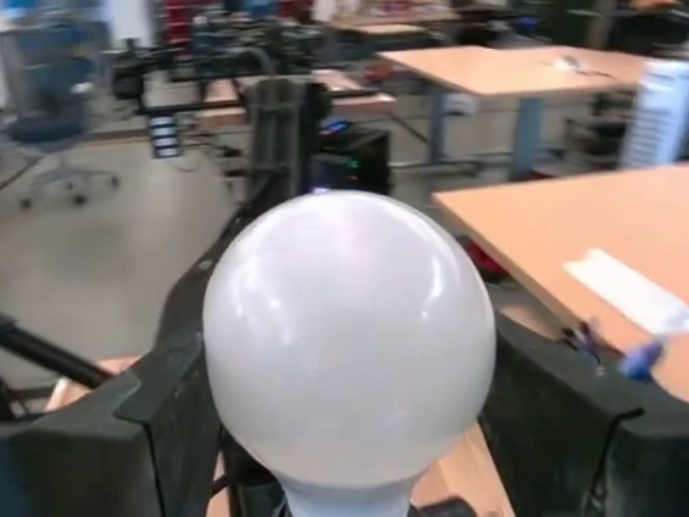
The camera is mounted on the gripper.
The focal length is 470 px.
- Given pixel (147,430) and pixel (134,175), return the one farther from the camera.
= pixel (134,175)
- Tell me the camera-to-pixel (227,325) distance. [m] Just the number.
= 0.08
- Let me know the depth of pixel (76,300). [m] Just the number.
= 1.79
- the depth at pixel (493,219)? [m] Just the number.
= 0.77
